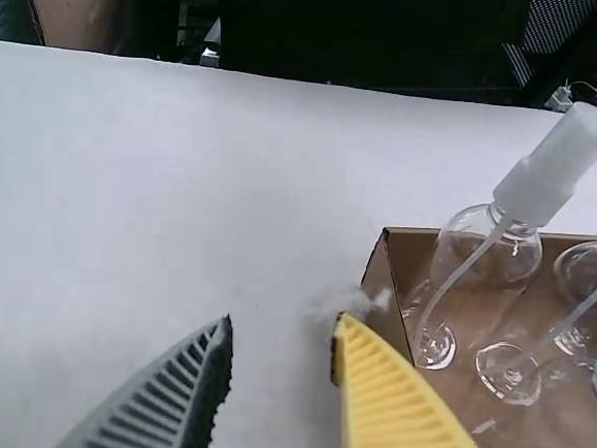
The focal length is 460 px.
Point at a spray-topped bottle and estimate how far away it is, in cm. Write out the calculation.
Location: (488, 254)
Edge pixels: (472, 207), (540, 266)
Size in the image = √((540 - 472)² + (266 - 207)²) = 90 px
Real size ≈ 3.8 cm
Depth = focal length × real size / size in the image = 460 × 3.8 / 90 = 19.4 cm
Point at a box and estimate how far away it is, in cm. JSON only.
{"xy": [529, 438], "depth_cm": 23.4}
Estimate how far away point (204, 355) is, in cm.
10.8
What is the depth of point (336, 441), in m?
0.22
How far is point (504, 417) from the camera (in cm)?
24.0
